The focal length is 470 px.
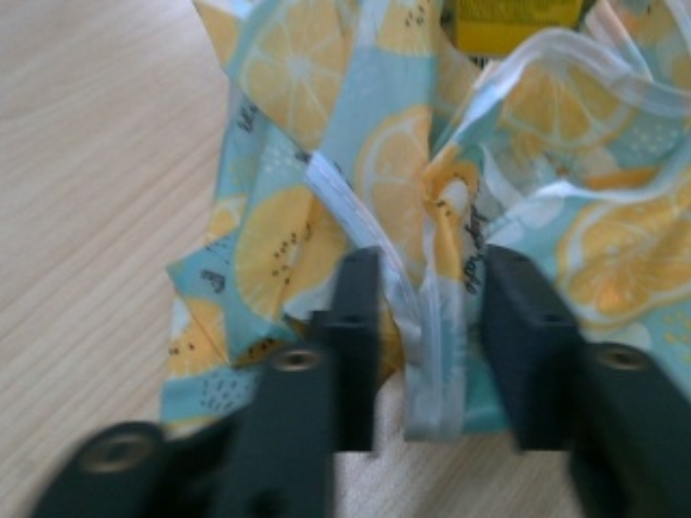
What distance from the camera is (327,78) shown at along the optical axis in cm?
15.7

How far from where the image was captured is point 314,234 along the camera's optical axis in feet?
0.463

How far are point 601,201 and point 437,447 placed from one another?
8.5 centimetres

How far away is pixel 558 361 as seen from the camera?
7.2 cm

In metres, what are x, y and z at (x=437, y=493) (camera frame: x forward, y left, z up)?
(0.122, -0.025, -0.062)

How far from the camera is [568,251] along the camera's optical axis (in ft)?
0.409

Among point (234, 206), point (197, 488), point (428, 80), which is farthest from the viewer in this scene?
point (234, 206)

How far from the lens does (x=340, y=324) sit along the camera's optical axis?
7.6 cm

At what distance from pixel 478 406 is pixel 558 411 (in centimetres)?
2.6

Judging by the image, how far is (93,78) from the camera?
0.822ft

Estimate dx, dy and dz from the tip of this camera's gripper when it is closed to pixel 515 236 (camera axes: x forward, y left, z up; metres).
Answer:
(0.016, -0.029, 0.014)

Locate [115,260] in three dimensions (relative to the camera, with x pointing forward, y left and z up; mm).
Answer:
(186, 87, 0)

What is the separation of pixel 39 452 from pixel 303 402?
0.134 meters

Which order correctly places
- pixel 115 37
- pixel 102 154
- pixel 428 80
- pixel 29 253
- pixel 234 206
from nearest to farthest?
pixel 428 80 → pixel 234 206 → pixel 29 253 → pixel 102 154 → pixel 115 37

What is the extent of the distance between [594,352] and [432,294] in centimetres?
3.8

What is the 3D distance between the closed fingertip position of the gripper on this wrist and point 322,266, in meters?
0.035

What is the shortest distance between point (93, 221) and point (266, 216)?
0.094 metres

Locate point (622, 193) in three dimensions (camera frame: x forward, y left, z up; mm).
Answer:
(134, -84, 20)

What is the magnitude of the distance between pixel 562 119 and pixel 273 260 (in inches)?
3.90

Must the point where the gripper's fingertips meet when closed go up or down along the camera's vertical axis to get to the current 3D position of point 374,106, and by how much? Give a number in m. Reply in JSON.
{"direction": "up", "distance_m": 0.048}

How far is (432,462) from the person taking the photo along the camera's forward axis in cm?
12.6

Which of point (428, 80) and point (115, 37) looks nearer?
point (428, 80)

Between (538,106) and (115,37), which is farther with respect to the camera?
(115,37)

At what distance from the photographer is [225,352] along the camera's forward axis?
0.459 feet

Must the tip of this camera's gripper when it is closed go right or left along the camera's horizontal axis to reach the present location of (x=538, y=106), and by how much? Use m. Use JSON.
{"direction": "right", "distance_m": 0.040}

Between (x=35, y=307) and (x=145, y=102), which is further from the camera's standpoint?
(x=145, y=102)

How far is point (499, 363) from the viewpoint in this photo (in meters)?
0.086
